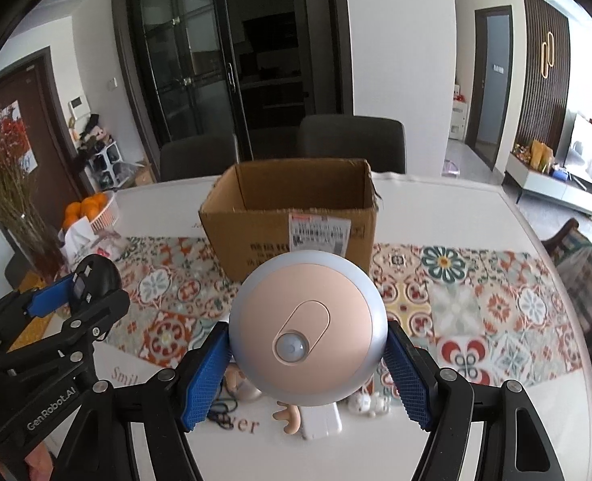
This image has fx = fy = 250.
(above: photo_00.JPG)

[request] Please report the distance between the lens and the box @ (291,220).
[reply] 30.3 cm
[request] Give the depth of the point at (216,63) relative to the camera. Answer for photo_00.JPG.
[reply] 129.3 cm
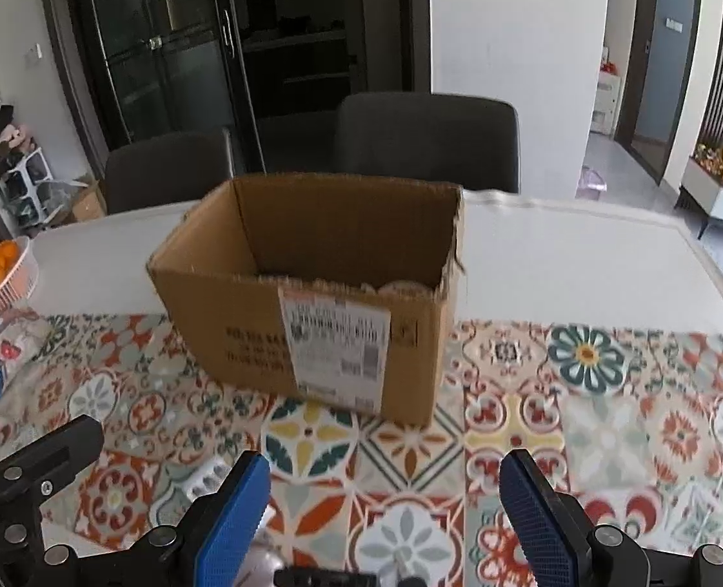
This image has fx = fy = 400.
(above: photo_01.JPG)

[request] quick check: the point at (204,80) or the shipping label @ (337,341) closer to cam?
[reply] the shipping label @ (337,341)
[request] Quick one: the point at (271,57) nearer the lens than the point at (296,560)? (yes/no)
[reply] no
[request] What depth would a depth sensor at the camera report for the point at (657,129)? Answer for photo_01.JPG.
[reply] 267.0 cm
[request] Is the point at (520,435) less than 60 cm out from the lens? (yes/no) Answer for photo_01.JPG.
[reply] yes
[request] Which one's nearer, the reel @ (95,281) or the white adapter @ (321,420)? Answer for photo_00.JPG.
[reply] the reel
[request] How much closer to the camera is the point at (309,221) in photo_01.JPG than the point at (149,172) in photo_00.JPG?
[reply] 138.3 cm
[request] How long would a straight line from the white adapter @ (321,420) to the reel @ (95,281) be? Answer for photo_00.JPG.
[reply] 25.5 cm
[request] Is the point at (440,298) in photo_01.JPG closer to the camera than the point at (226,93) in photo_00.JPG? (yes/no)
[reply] yes
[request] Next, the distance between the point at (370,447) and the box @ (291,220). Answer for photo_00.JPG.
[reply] 29.6 cm
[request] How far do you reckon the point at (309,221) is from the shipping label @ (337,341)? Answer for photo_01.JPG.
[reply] 16.6 cm
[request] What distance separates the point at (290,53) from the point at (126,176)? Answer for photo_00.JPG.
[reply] 261.7 cm
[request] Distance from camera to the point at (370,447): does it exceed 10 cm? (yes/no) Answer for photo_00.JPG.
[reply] yes
